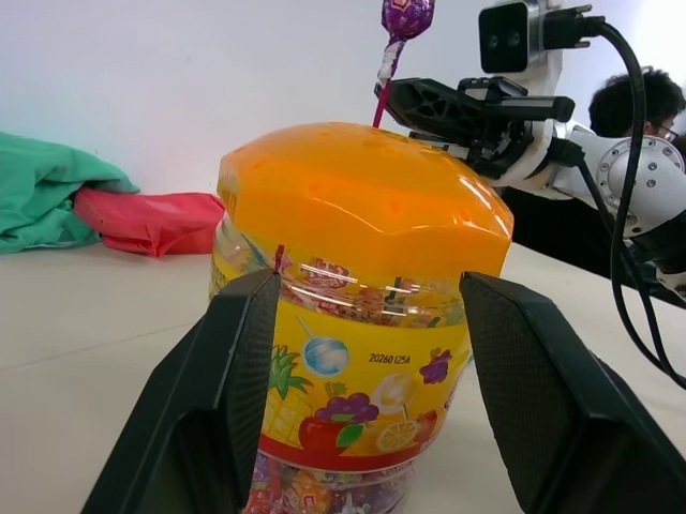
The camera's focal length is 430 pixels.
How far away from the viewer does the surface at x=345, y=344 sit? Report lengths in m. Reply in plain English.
Along the camera's viewing axis, the surface at x=345, y=344 is 0.161 m out.

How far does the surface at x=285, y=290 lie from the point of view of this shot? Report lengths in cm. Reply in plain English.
The distance between the lens and the surface at x=285, y=290 is 15.9 cm.

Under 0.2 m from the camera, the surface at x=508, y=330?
yes

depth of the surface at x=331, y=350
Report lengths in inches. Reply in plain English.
From where the picture was taken, the surface at x=331, y=350 is about 6.4 in away.

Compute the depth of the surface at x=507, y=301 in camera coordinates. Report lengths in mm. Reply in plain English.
From the viewpoint of this photo, the surface at x=507, y=301 is 78 mm away.

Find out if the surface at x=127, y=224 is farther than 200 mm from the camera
yes

